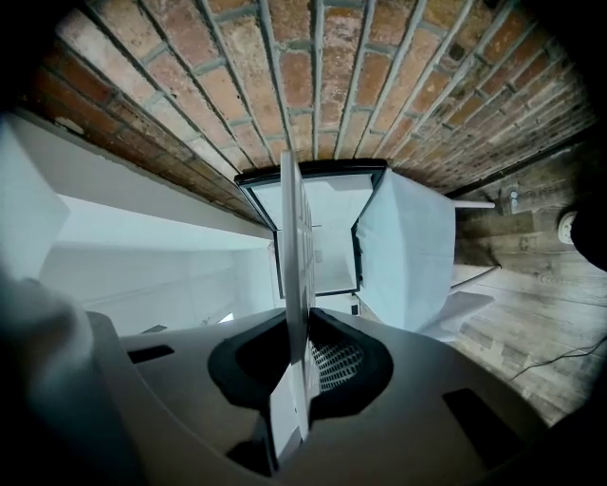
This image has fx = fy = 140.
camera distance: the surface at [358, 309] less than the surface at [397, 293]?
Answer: no
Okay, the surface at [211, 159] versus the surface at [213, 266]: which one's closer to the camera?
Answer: the surface at [211, 159]
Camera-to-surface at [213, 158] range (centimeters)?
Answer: 30.6 cm
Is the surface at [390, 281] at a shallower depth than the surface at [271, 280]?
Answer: yes
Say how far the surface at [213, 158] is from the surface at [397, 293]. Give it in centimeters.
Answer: 69.2 cm
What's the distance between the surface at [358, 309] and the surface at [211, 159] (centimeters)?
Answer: 387.0 cm
